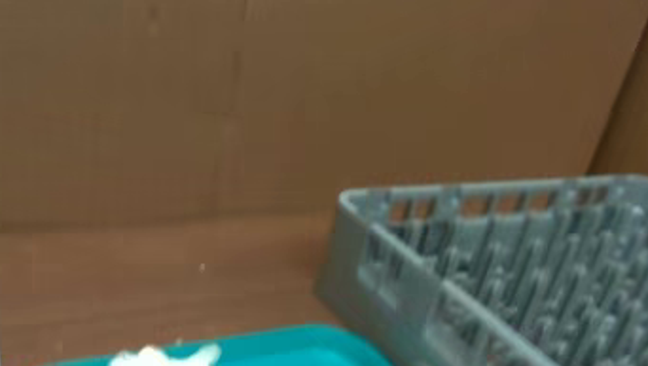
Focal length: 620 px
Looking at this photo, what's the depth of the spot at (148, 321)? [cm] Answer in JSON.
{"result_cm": 52.1}
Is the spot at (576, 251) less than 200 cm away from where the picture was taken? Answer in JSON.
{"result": true}
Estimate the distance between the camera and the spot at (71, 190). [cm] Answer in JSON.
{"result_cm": 61.9}
